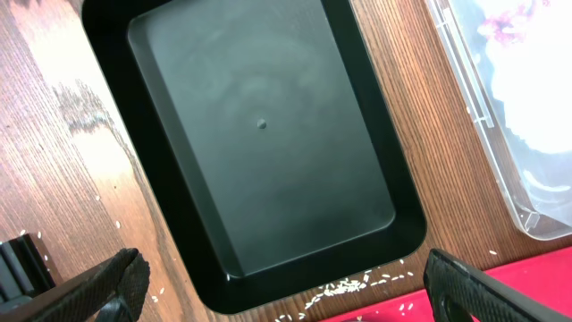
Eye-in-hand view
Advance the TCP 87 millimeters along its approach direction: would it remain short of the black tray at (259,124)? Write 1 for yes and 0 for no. 1
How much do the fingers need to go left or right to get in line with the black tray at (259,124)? left 23 millimeters
